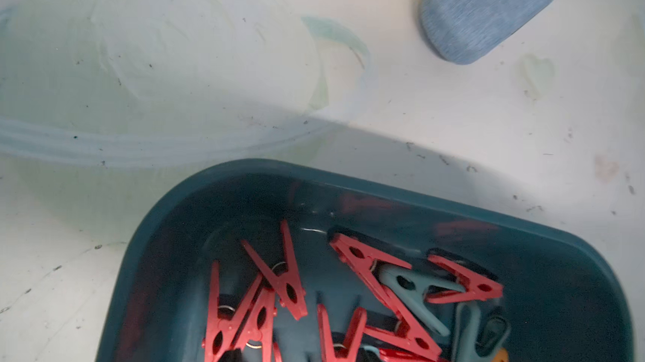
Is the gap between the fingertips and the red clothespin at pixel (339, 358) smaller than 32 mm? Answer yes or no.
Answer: no
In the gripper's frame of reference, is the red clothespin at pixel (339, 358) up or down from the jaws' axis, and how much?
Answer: 59 mm down
